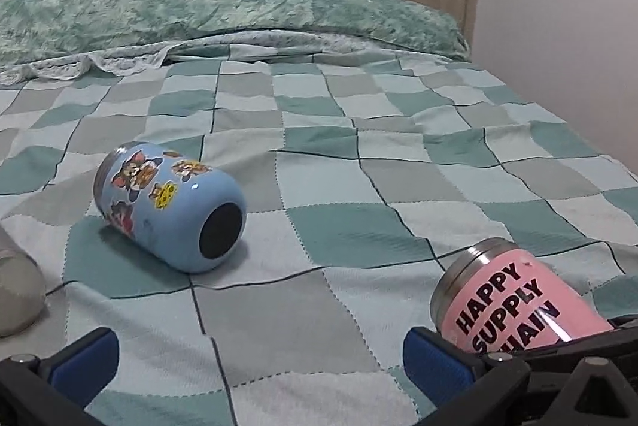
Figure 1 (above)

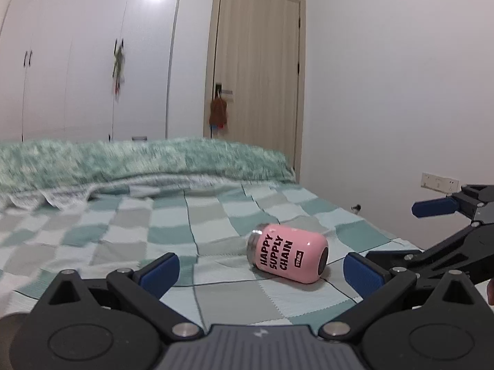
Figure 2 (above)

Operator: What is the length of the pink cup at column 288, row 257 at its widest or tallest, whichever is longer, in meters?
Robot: Approximately 0.124 meters.
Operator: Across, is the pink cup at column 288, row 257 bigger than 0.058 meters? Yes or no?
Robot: yes
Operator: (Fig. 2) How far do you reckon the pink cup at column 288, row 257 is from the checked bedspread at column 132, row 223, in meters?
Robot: About 0.388 meters.
